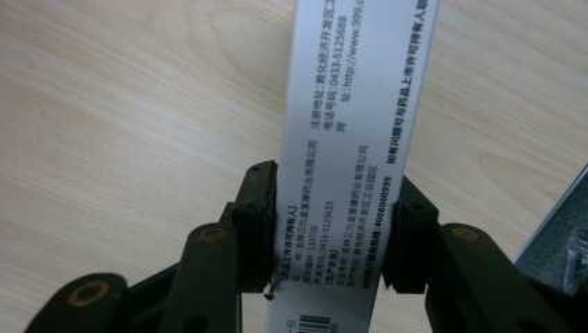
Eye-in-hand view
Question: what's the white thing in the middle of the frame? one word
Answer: Box

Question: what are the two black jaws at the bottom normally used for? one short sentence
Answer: They're for gripping and holding objects.

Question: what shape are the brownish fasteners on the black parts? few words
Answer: round, like small rings

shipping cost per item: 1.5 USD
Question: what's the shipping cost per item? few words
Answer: 1.5 USD

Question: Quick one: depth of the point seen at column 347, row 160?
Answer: Approximately 2.9 inches.

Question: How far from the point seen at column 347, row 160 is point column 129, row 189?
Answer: Approximately 5.6 inches.

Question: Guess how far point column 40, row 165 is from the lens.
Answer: Approximately 6.5 inches.

